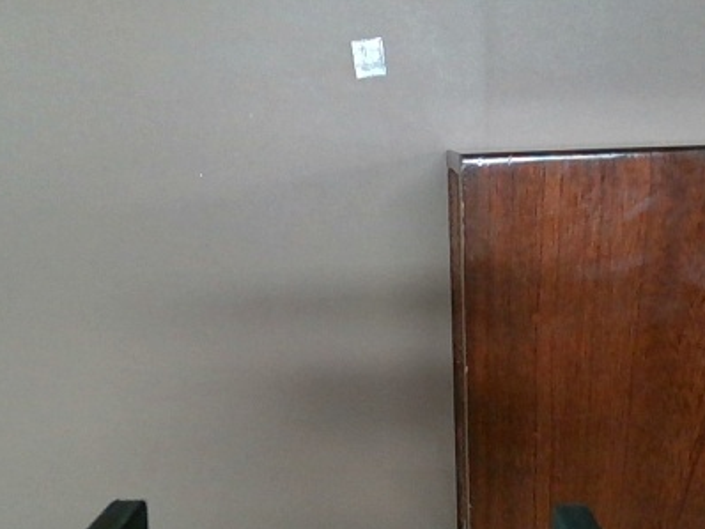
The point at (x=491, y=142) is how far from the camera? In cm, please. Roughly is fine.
54 centimetres
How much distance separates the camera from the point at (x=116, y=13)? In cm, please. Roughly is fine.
55 centimetres
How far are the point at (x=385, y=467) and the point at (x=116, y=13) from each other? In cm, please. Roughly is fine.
44 centimetres
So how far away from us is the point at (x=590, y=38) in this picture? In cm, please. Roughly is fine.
52 centimetres
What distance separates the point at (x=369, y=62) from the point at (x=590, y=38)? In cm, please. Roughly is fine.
17 centimetres
